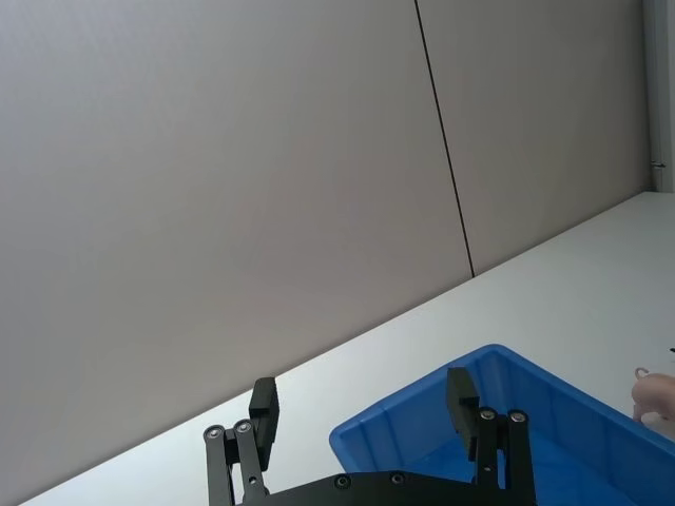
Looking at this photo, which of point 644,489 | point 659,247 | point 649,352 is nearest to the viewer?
point 644,489

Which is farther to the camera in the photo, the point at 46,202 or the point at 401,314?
the point at 401,314

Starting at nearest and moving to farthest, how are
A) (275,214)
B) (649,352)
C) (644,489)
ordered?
(644,489)
(649,352)
(275,214)

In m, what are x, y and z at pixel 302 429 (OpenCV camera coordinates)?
(-0.041, 0.201, 0.456)

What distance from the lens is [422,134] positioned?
599mm

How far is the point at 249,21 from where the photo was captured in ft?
1.60

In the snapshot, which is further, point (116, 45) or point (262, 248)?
point (262, 248)

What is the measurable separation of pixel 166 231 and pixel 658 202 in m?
0.80

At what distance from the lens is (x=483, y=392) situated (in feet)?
1.26

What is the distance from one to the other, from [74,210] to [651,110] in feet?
3.03

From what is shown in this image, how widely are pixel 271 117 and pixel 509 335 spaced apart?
0.40m

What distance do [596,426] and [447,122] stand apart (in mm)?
446

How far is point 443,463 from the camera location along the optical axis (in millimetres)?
360

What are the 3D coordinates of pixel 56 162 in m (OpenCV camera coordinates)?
(-0.302, -0.090, 0.439)

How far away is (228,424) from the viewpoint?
0.50 metres

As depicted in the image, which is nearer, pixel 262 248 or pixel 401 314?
pixel 262 248

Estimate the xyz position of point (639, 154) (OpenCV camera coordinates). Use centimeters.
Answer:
(56.2, -17.3, 76.9)

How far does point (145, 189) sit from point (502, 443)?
0.45 metres

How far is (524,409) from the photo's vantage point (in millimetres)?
369

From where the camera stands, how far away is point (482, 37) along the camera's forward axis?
1.982 feet

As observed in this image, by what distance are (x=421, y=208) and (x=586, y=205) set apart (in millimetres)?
349

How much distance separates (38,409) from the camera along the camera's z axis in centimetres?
47.3

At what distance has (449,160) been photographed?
625 millimetres
